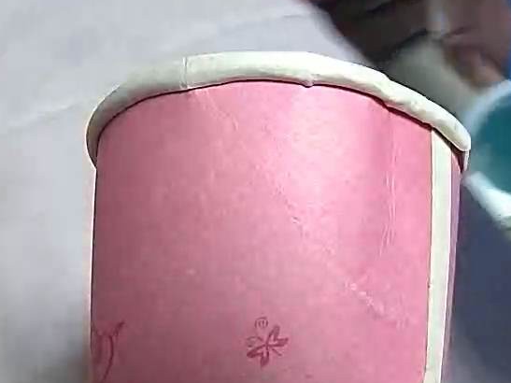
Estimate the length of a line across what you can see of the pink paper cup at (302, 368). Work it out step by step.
Real size ≈ 5.3 cm
Edges: (92, 368), (442, 368)
Size in pixels = 442 - 92 = 350 px
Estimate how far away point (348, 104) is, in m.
0.078
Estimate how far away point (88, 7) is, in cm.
28.9
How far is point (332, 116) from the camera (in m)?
0.077
